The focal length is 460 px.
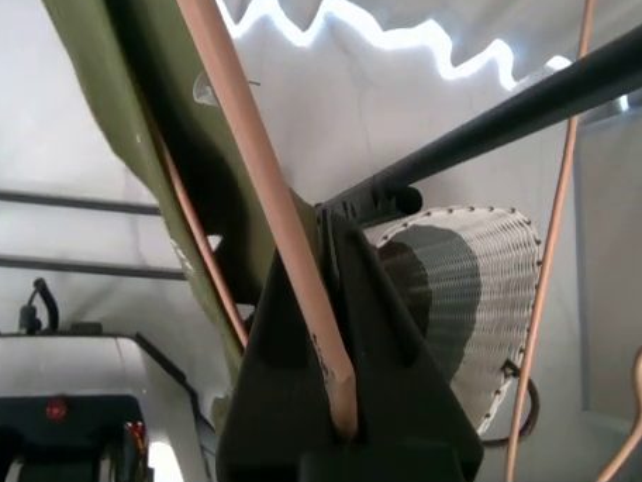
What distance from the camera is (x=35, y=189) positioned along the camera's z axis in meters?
0.958

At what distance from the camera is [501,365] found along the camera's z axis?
2.469ft

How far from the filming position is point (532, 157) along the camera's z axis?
133.9 cm

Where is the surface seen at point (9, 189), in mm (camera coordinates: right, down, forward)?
(-691, -114, 942)

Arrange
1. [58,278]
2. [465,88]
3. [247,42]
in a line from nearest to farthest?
[58,278] → [247,42] → [465,88]

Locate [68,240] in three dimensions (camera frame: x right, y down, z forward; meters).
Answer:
(-0.566, -0.002, 0.969)

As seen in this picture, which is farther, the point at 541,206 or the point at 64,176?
the point at 541,206

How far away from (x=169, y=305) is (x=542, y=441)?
1048 millimetres

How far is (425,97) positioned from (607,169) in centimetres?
53.4

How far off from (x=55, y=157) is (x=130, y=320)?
0.407 m

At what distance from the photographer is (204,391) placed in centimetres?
103.6

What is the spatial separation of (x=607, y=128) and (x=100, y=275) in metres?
1.378

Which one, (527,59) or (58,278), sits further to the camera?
(527,59)

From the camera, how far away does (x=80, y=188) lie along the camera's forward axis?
0.985m

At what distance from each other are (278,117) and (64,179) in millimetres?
522

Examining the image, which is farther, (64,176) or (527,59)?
(527,59)

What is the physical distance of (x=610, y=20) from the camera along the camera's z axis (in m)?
1.149

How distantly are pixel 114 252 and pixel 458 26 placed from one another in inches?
40.32

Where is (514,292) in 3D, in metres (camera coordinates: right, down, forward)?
(0.328, 0.088, 0.808)

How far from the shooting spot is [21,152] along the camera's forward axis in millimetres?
954

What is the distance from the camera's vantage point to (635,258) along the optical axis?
121.2 centimetres

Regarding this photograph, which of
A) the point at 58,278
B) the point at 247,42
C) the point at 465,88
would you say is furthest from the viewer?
the point at 465,88

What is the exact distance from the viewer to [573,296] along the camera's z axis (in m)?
1.321
